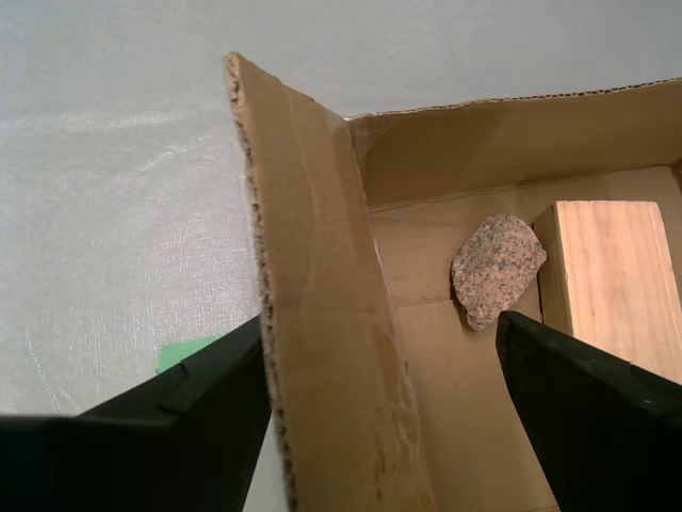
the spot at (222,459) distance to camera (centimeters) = 7.0
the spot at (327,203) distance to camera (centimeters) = 9.0
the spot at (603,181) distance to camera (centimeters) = 31.3
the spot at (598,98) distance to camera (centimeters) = 20.7
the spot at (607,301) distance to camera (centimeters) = 24.3
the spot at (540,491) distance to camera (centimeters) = 24.9
